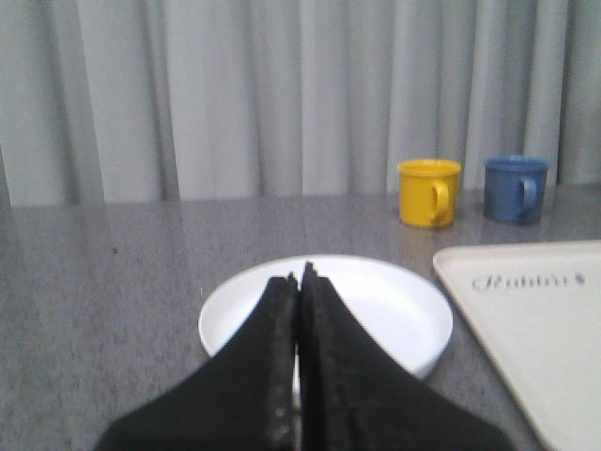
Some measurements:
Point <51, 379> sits 12.2 inches from the camera.
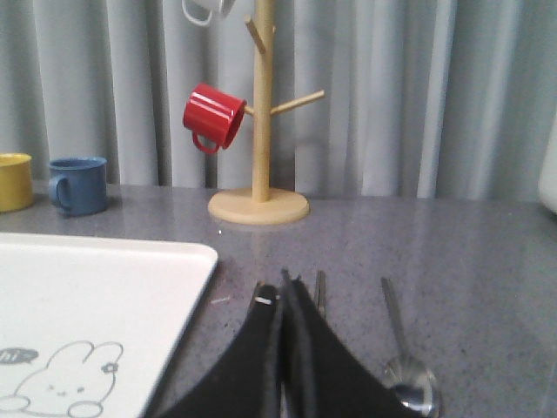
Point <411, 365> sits 11.8 inches from the camera.
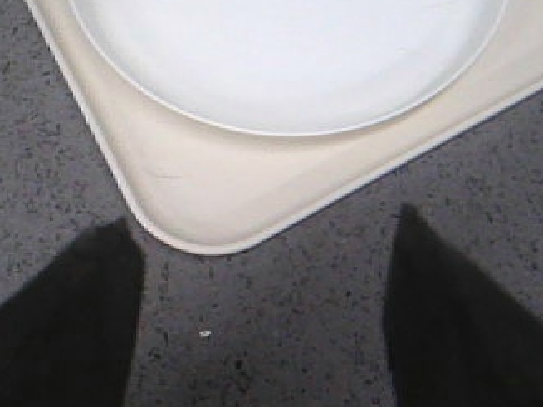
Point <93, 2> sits 12.8 inches from the camera.
